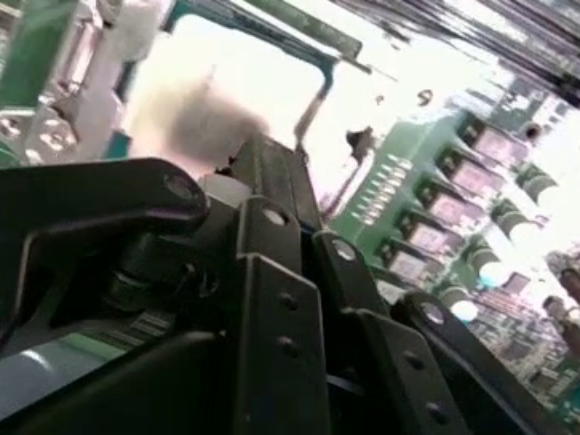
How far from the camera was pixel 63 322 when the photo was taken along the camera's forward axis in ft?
0.315

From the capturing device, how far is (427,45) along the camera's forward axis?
0.161m

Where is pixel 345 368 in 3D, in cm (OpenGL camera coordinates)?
(0.8, -2.3, -9.9)

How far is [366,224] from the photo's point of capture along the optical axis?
185 mm

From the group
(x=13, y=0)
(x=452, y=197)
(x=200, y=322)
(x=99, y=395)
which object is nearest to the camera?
(x=99, y=395)

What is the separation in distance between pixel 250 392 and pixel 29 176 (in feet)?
0.155

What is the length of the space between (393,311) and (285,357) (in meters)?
0.047

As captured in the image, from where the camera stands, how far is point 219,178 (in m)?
0.135

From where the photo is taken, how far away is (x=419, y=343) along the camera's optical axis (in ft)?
0.332

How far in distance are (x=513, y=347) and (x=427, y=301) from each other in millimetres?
98

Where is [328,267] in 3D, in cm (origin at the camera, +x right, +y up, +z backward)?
(0.7, -0.9, -11.7)

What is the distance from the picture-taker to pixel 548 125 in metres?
0.175

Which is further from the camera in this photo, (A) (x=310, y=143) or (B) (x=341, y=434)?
(A) (x=310, y=143)

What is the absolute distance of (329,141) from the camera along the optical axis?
0.537 ft

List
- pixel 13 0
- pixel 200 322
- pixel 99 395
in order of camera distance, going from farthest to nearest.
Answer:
pixel 13 0
pixel 200 322
pixel 99 395

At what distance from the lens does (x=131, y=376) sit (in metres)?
0.074

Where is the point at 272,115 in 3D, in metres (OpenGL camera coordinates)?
(-0.005, 0.025, -0.159)

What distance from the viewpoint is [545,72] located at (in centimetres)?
16.6

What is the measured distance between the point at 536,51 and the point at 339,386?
0.111 meters

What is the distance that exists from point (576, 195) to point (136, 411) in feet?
0.505

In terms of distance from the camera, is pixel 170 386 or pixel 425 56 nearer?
pixel 170 386

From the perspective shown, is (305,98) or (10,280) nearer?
(10,280)

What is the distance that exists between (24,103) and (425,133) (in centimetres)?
10.6
